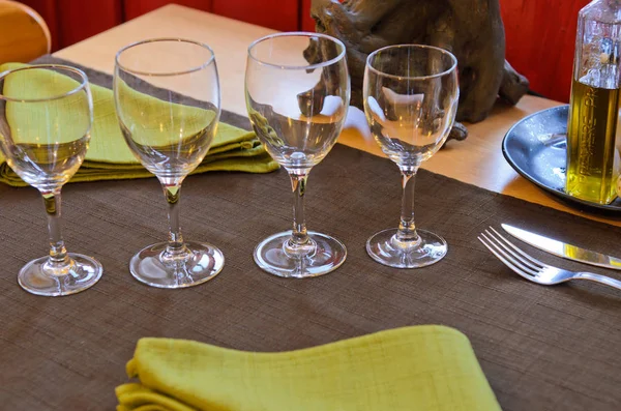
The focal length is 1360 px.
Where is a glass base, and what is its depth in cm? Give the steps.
Pixel: (177, 266)
Endpoints: (129, 269), (224, 262)
Span in the image = √((224 - 129)² + (269 - 262)²) = 95 px
Actual span ≈ 6.1 cm
Distance = focal length · actual span / span in the image = 1360 · 6.1 / 95 = 87.3 cm
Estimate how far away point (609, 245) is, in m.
0.91
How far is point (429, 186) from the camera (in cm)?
98.0
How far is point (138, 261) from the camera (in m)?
0.89
